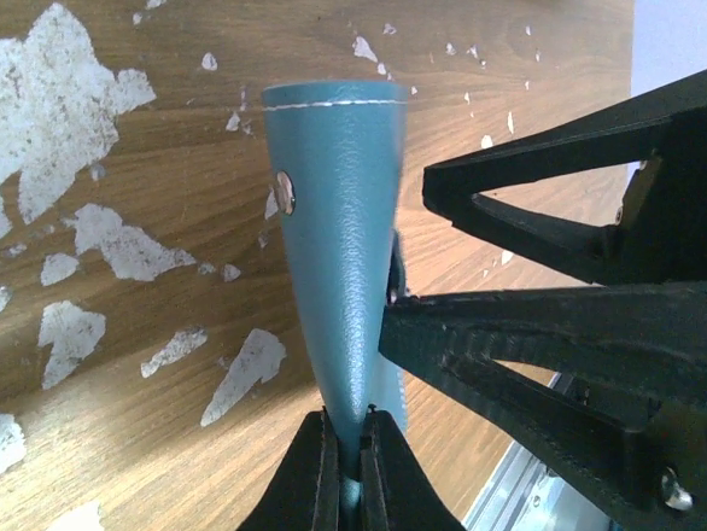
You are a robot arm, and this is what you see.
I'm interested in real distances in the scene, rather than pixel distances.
Prompt: Between pixel column 527, row 321 and pixel column 11, row 460, how far is it? Round it.
Response: About 4 inches.

Prompt: What's the camera's distance to pixel column 447, row 75? Round it.
Response: About 9 inches.

Prompt: Estimate, in the real 3D scene, the distance from pixel column 555, row 18 to pixel column 509, row 371. Round it.
Response: About 12 inches.

Prompt: Please compare pixel column 555, row 18 and pixel column 672, row 308 and say which is nearer to the camera.
Response: Pixel column 672, row 308.

Prompt: What's the distance from my viewpoint to pixel column 509, row 371? Round it.
Response: About 4 inches.

Prompt: camera-to-pixel column 503, row 526 minus camera-to-pixel column 11, row 460? Round it.
Response: About 9 inches.

